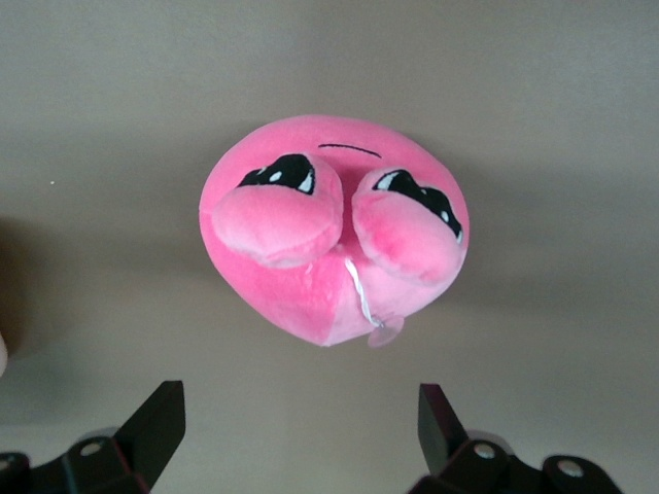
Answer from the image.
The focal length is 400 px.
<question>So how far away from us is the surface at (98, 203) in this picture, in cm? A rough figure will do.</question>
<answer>Close to 35 centimeters.</answer>
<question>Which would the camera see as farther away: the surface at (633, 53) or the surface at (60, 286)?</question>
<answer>The surface at (60, 286).</answer>
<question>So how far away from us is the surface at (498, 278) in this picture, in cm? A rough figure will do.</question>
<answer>The depth is 36 centimeters.</answer>
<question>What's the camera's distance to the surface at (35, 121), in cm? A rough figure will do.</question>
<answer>I'd estimate 33 centimeters.</answer>
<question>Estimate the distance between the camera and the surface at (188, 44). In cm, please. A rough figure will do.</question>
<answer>Roughly 30 centimeters.</answer>
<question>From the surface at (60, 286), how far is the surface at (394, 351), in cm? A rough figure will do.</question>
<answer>Around 33 centimeters.</answer>
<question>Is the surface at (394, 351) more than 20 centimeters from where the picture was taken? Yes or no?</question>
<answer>yes</answer>
